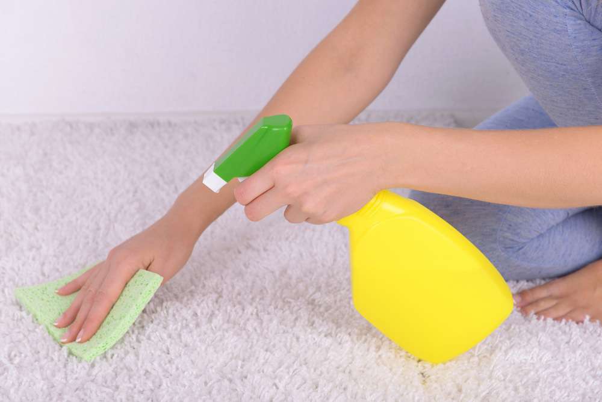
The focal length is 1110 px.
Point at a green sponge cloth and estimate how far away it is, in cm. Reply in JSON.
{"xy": [111, 324], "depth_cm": 99.1}
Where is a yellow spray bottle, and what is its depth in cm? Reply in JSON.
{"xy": [398, 261], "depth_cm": 96.1}
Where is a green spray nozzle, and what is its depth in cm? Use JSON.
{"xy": [250, 151], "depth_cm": 89.2}
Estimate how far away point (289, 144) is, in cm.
90.6
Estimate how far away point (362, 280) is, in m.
0.976
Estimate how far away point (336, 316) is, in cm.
107.1
